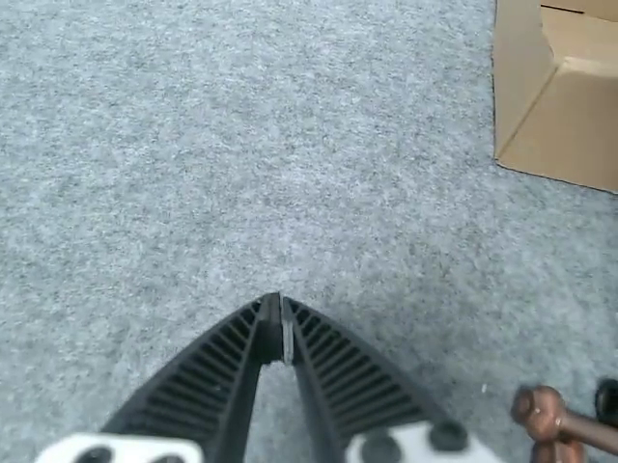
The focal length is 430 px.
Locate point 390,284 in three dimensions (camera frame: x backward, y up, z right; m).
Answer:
(-0.199, -0.024, 0.038)

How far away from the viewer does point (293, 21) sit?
0.302 metres

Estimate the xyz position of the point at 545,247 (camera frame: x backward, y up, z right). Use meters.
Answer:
(-0.218, -0.008, 0.118)

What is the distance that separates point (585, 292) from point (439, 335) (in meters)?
0.078

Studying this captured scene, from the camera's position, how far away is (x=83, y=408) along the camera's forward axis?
0.532ft

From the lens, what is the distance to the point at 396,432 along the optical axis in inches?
3.00

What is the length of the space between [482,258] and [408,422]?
147mm

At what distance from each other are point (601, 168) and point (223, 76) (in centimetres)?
21.7

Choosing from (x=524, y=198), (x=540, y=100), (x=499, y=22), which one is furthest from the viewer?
(x=499, y=22)

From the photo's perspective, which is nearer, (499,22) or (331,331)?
(331,331)

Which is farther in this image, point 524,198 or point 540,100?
point 524,198

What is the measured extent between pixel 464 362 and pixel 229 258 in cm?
11.1

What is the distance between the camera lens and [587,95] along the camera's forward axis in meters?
0.198

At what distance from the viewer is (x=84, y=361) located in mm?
171

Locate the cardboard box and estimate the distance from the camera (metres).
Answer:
[555,107], 0.207 metres

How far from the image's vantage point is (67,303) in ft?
0.602

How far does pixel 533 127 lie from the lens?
0.218m

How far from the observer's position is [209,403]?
8.8 cm
